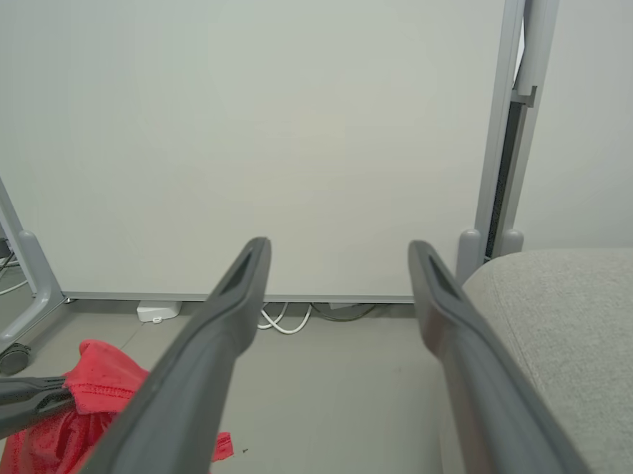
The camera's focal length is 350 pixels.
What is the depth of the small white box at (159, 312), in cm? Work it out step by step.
Real span ≈ 9.5 cm
Opposite edges: (137, 312), (179, 312)
Span in the image = 179 - 137 = 42 px
Distance = focal length · real span / span in the image = 350 · 9.5 / 42 = 79.2 cm
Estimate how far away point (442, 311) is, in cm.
7.7
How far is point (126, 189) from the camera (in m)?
0.687
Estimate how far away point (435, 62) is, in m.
0.545
